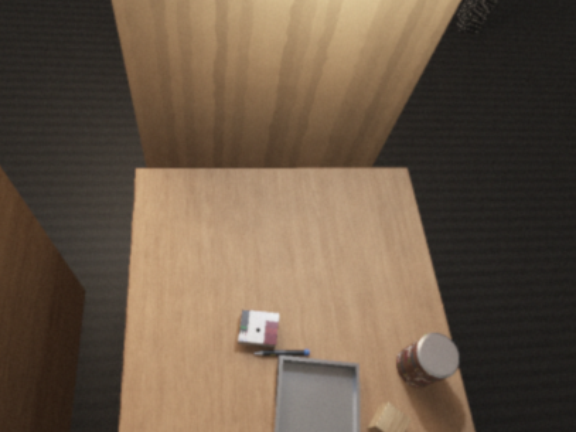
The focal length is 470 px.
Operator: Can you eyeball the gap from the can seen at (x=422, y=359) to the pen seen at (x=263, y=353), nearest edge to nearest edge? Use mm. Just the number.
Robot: 162
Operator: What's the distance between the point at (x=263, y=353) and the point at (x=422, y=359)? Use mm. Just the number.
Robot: 272
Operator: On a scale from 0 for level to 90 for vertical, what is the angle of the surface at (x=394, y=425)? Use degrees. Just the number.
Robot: 0
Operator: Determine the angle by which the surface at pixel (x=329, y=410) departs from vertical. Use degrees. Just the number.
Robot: 90
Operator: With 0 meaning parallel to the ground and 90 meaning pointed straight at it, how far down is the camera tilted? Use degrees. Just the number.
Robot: 61
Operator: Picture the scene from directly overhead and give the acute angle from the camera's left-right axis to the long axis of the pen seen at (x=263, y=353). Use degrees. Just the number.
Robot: 3
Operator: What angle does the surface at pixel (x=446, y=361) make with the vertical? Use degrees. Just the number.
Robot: 90
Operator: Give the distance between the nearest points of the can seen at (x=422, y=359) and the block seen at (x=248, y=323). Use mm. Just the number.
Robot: 226
